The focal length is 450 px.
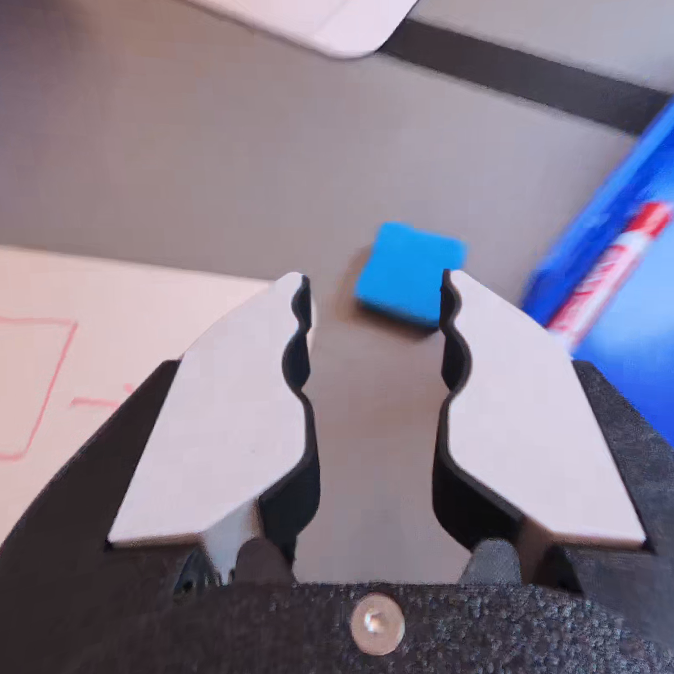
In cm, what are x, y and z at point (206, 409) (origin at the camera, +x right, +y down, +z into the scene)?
(-2.3, 1.2, 8.5)

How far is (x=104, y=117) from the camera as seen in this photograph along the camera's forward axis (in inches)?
13.29

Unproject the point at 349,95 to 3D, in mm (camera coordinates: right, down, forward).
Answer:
(10, -172, 309)

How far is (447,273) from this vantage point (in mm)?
127

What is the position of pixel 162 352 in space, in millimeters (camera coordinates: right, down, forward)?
(-99, 7, 276)

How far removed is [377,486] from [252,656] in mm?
192

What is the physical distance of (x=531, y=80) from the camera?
28.9 centimetres

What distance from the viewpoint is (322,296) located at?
0.885 ft

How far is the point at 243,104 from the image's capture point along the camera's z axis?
1.055 feet

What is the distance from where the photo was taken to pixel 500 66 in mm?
296

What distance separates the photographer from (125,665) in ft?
0.168

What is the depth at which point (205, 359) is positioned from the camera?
0.318ft

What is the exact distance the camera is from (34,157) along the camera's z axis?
33.7 centimetres
